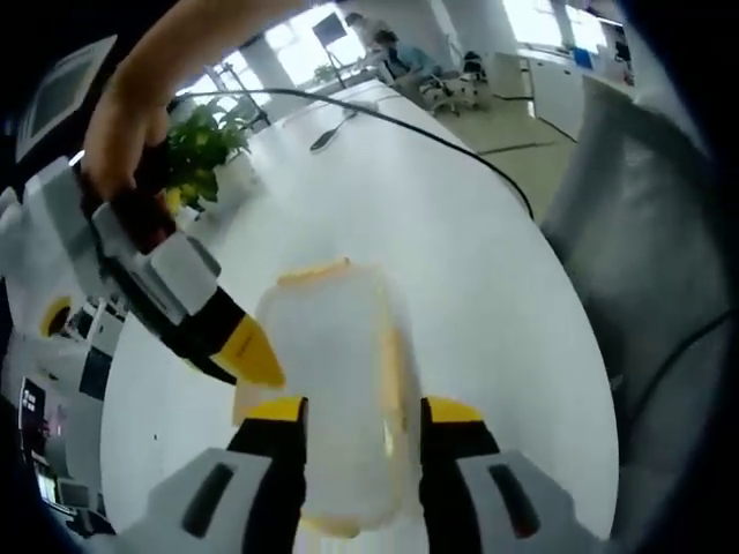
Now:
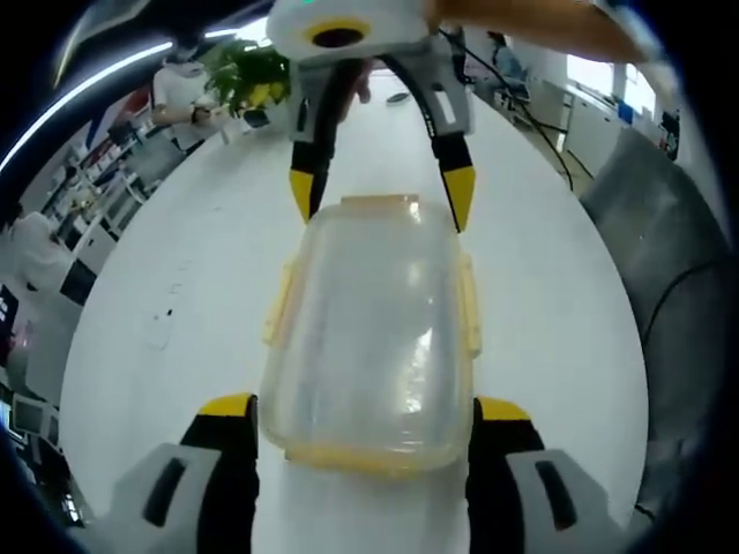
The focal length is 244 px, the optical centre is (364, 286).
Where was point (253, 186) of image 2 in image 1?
hidden
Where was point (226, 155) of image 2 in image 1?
hidden
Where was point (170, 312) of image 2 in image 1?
[157, 436]
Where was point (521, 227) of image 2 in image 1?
[427, 341]
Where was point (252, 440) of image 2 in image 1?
on the gripper
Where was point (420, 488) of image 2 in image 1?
out of view
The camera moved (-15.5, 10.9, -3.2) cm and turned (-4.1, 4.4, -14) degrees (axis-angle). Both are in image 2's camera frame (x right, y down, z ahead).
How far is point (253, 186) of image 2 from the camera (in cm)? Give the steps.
In image 1: hidden, so can't triangulate
Depth ≈ 38.3 cm
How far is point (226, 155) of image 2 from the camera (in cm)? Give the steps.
In image 1: hidden, so can't triangulate
Depth ≈ 56.2 cm
